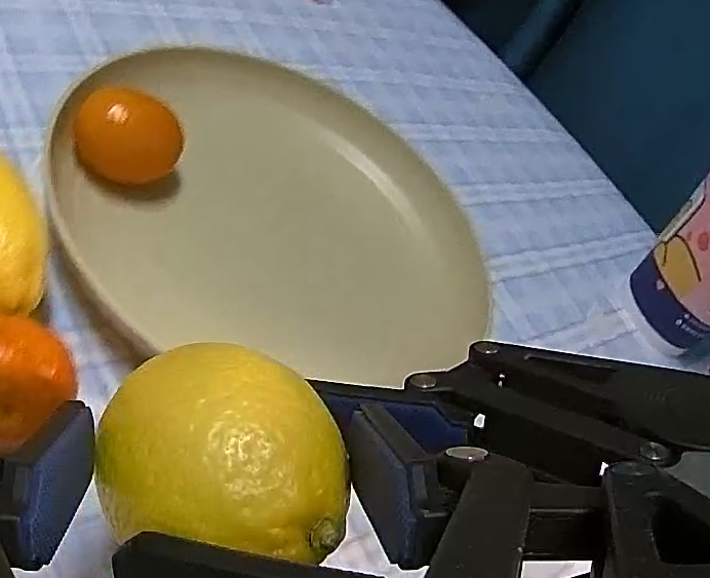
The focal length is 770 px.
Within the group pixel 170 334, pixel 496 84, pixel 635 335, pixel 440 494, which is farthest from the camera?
pixel 496 84

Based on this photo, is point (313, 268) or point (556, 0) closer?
point (313, 268)

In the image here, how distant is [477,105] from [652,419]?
0.335m

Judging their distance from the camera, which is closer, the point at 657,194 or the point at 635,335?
the point at 635,335

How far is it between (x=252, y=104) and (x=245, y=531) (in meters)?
0.247

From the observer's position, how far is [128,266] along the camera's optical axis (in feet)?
0.806

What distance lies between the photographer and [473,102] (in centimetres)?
48.6

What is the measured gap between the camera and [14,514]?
9.5cm

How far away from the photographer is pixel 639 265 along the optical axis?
411mm

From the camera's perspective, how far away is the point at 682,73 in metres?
0.548

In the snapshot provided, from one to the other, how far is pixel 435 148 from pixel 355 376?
0.610 feet

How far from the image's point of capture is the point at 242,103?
0.334 m

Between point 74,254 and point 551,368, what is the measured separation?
5.58 inches

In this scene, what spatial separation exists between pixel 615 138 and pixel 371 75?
0.270 m

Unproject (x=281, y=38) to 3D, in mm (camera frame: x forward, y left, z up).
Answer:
(411, 39, 140)

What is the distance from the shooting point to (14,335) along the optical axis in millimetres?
172

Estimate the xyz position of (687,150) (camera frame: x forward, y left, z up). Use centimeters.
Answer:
(55.6, -26.6, 10.3)

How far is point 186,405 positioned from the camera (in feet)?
0.446

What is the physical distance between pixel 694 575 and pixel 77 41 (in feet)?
1.063

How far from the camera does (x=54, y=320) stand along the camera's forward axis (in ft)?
0.722

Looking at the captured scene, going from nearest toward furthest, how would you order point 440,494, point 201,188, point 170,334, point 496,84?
point 440,494 → point 170,334 → point 201,188 → point 496,84

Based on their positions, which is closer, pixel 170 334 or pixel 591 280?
pixel 170 334

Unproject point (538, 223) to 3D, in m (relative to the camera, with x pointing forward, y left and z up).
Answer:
(0.420, -0.104, 0.035)
